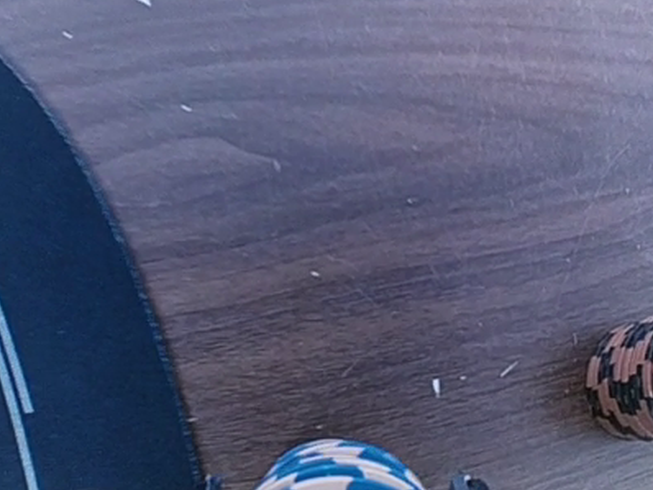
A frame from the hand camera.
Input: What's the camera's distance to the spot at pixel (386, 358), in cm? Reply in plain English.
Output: In this image, the depth of the spot at pixel (386, 358) is roughly 16 centimeters.
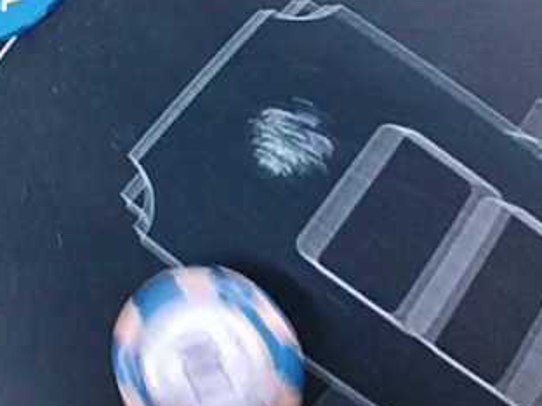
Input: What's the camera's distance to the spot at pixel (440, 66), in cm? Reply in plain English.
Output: In this image, the depth of the spot at pixel (440, 66) is roughly 16 centimeters.
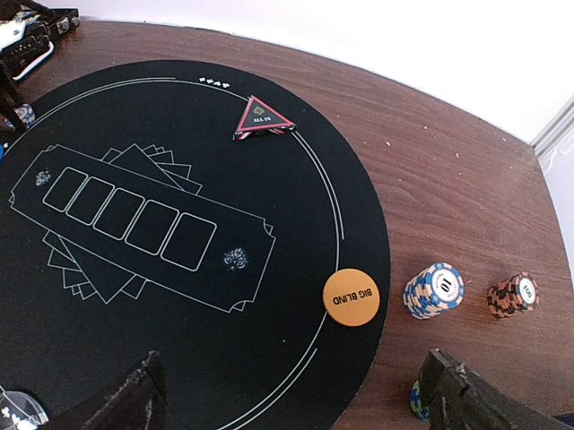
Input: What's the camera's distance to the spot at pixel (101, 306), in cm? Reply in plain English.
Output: In this image, the depth of the spot at pixel (101, 306) is roughly 20 centimeters.
